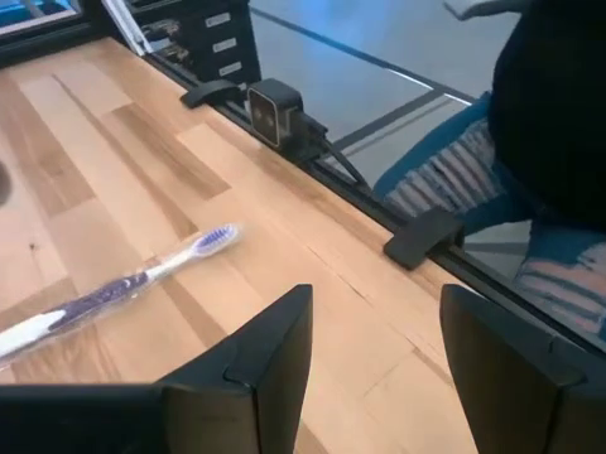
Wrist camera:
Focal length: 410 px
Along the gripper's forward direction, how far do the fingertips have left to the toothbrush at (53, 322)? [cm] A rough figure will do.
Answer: 12cm
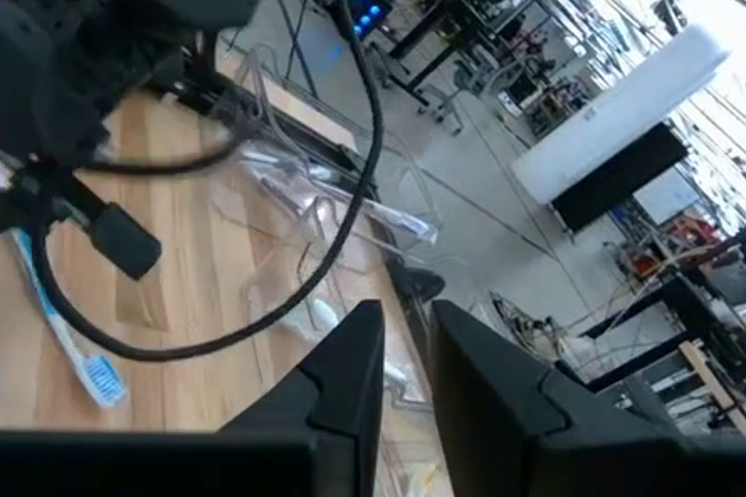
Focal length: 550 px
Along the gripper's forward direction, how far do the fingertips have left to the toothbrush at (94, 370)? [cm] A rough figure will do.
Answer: 17cm
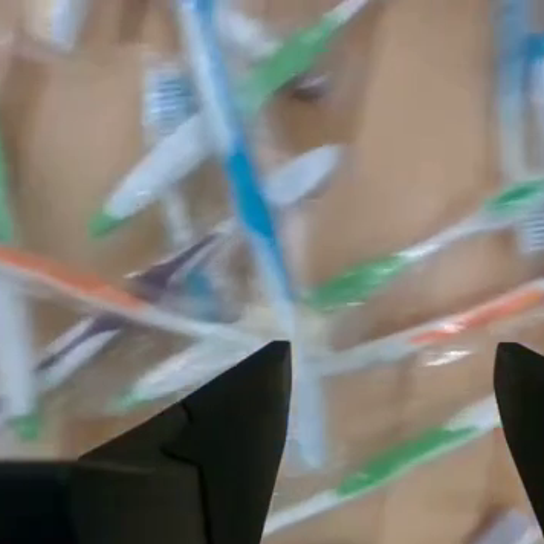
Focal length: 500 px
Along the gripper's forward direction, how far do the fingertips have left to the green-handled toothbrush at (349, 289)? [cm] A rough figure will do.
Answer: 8cm
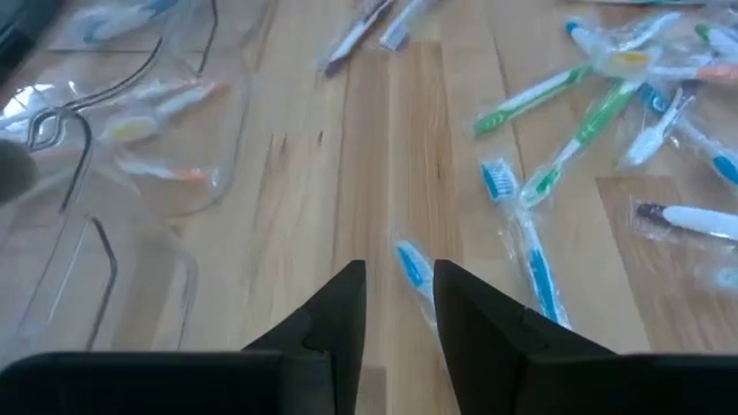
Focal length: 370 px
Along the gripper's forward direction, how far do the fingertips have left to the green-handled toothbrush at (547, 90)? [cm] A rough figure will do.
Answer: 18cm
